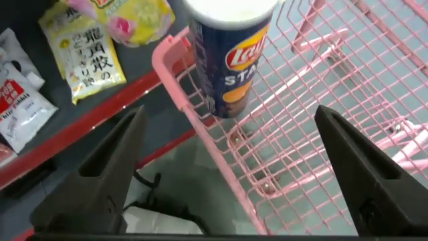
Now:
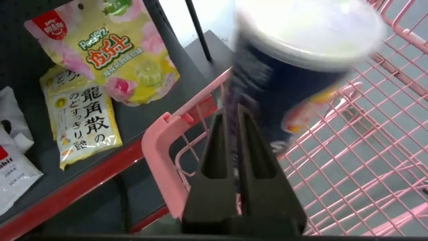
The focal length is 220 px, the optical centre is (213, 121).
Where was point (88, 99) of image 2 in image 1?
[90, 40]
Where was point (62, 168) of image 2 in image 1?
[74, 103]
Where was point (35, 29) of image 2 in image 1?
out of view
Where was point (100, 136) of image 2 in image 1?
[106, 74]
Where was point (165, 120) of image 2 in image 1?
[169, 42]
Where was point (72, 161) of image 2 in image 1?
[83, 96]
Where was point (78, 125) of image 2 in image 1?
[84, 64]
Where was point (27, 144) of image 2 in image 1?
[39, 82]
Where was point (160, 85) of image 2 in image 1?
[157, 25]
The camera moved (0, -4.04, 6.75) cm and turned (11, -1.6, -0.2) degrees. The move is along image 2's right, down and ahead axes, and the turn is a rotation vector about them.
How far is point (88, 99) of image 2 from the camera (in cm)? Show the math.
Same point in image 1: (90, 40)
Lens distortion: small
With the camera's turn undone = (90, 40) rotated by (-11, 1.6, 0.2) degrees = (104, 86)
Disparity in x = 104 - 88 = 16 px
Pixels from centre = 104 - 213 = -109 px
Depth = (focal length × move right - pixels from centre × move ahead) / disparity = (220 × 0 - (-109) × 6.75) / 16 = (0 - (-735.75)) / 16 = 735.75 / 16 = 46.0 cm
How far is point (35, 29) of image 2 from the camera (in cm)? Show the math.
Same point in image 1: out of view, so can't triangulate
Depth ≈ 32.2 cm
